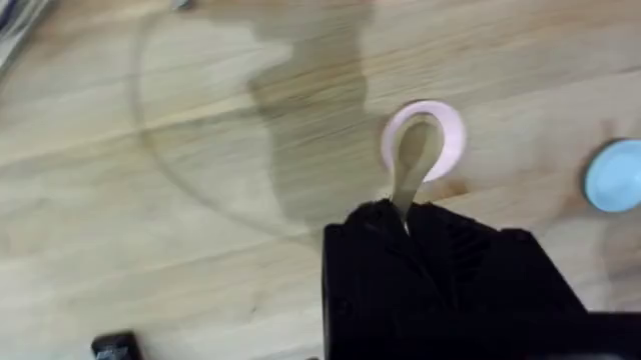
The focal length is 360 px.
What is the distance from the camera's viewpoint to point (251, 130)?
34.6cm

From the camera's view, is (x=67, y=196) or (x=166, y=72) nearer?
(x=166, y=72)

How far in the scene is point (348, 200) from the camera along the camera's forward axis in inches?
14.79

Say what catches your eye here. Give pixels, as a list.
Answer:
- pink plate (448, 135)
- spoon (415, 150)

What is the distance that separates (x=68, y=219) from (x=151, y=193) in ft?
0.279

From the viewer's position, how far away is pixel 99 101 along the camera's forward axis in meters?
0.326

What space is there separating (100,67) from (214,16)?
0.359ft

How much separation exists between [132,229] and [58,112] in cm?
12.5

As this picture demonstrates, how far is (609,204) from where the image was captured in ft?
1.299

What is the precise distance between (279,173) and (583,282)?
0.384 meters

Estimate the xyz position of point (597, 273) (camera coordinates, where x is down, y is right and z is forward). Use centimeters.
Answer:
(10.7, 33.2, 43.3)

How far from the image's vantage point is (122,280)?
379 mm

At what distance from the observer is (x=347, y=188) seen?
372 millimetres

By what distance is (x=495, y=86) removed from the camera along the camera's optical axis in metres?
0.354

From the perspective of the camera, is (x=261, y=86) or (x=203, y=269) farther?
(x=203, y=269)

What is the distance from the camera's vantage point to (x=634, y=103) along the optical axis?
372 millimetres

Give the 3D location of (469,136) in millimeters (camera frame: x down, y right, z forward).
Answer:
(-48, 153, 367)
